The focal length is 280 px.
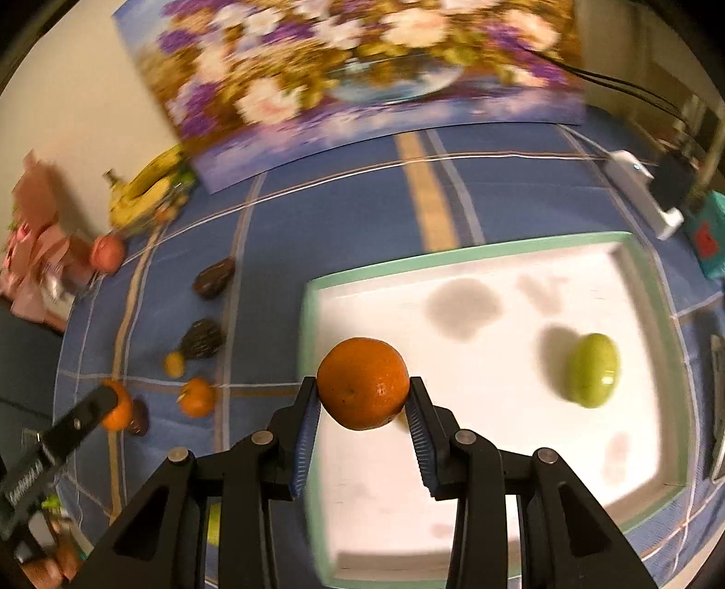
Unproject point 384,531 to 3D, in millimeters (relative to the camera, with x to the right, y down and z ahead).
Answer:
(16, 165, 145)

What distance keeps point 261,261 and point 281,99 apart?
215 millimetres

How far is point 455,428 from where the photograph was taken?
0.269 feet

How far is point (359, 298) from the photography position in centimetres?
23.1

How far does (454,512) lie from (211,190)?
49.6 centimetres

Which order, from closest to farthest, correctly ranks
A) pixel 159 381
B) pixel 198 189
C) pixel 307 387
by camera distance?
pixel 307 387
pixel 159 381
pixel 198 189

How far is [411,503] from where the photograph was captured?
0.152m

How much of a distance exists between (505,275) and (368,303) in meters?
0.115

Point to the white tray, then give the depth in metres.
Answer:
(503,403), 0.168 metres

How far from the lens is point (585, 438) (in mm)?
135

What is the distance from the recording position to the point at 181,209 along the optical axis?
398 millimetres

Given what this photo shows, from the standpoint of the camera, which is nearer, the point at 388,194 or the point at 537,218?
the point at 537,218

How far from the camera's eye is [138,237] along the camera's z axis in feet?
1.365

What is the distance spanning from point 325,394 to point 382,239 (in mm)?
170

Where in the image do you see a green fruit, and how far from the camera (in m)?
(591,370), 0.129 m

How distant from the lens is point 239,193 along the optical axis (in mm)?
355

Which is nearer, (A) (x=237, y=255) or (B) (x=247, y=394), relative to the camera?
(B) (x=247, y=394)

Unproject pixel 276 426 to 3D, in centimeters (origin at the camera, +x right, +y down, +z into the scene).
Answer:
(-2.9, 4.4, 8.5)

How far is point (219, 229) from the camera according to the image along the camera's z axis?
0.330 meters
